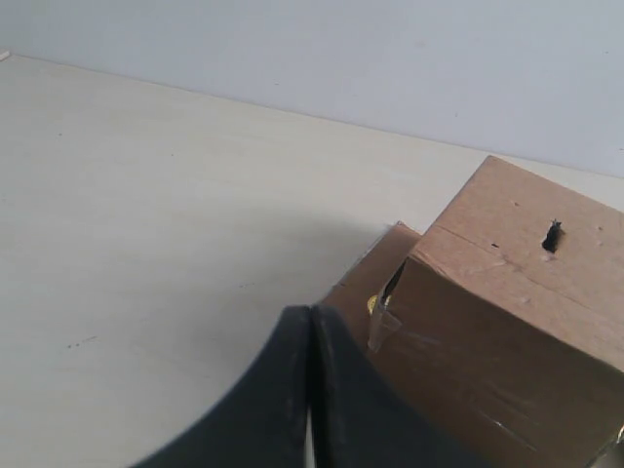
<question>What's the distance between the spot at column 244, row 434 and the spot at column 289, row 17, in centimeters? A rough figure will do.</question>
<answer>Straight line: 60 cm.</answer>
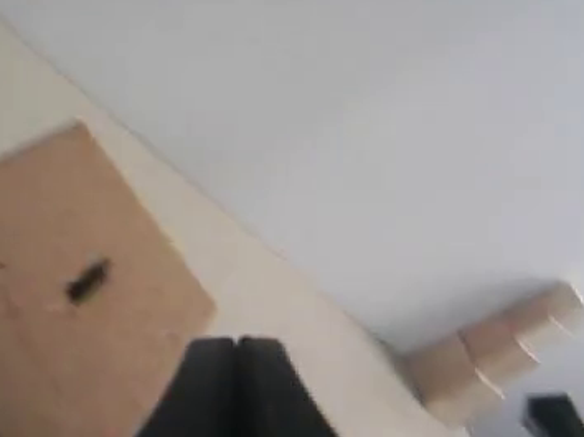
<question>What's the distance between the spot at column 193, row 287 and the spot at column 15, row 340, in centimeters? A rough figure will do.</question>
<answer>Straight line: 15 cm.</answer>
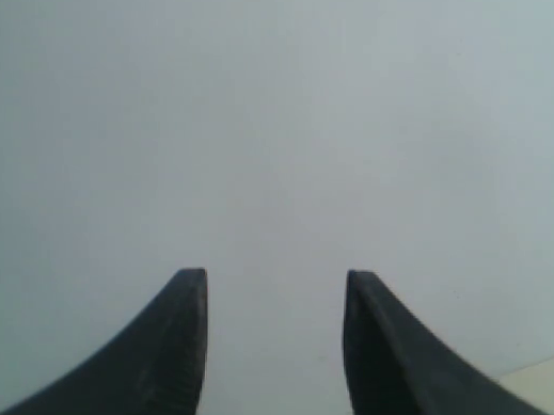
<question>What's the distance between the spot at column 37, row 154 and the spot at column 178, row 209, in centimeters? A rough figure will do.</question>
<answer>Straight line: 19 cm.</answer>
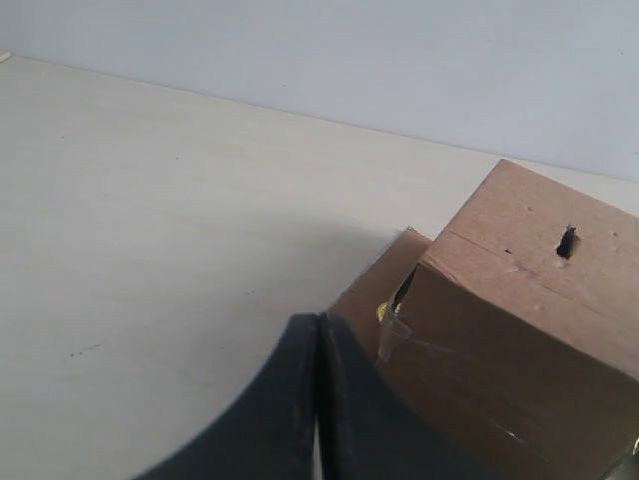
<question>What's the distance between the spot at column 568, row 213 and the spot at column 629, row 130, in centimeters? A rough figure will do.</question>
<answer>Straight line: 42 cm.</answer>
